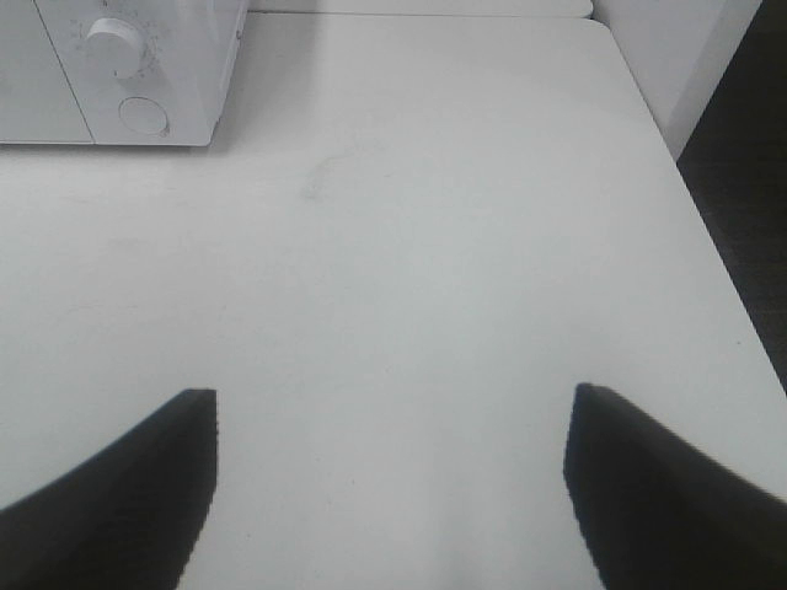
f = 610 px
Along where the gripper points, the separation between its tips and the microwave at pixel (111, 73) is 34.9 cm.
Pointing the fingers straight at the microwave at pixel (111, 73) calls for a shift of 18.7 cm to the left and 4.7 cm up.
